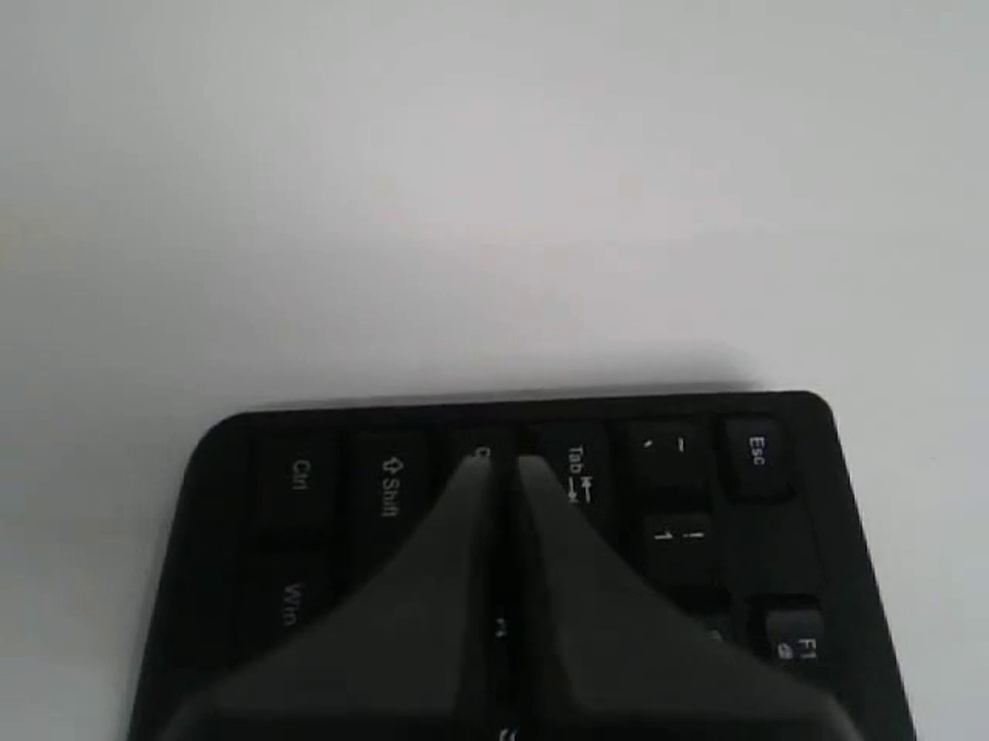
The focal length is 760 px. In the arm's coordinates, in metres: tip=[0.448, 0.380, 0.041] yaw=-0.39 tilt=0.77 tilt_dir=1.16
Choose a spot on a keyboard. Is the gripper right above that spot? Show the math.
Keyboard: at (719, 493)
Spot straight below the gripper: (490, 586)
Gap right in the image ≈ 0.046 m
Gap up in the image ≈ 0.018 m
Image right, in the arm's axes = (cos(yaw), sin(yaw)) = (cos(-0.39), sin(-0.39)) = (0.925, -0.380)
Image up, in the arm's axes = (-sin(yaw), cos(yaw)) = (0.380, 0.925)
Move = gap right × image right + gap up × image up = 0.046 × (0.925, -0.380) + 0.018 × (0.380, 0.925) = (0.049, -0.001) m
New position = tip + move = (0.448, 0.380) + (0.049, -0.001) = (0.497, 0.379) m
Distance to move = √(0.049² + (-0.001)²) = 0.049 m
Lined up (within 0.02 m)? 0.049 ≥ 0.02, so no
